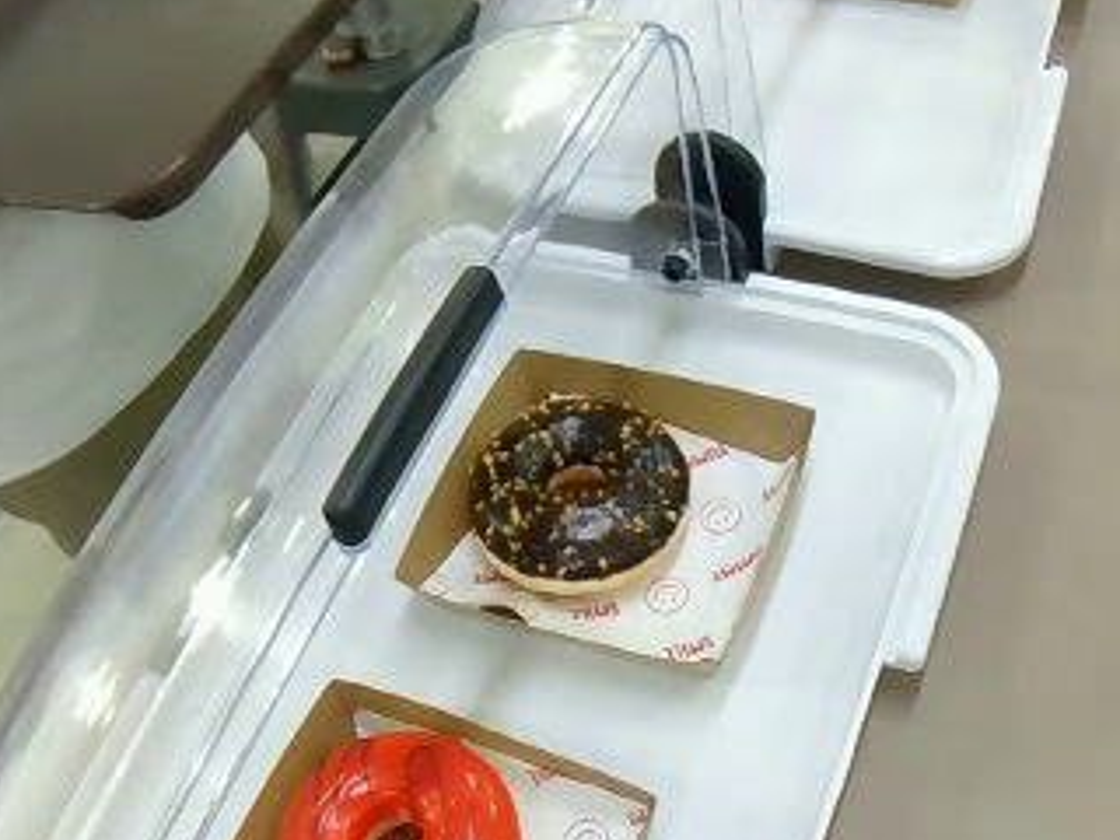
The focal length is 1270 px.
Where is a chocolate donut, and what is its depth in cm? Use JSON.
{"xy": [582, 484], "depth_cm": 52.5}
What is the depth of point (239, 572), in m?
0.324
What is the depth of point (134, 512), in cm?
34.8
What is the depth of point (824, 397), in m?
0.561
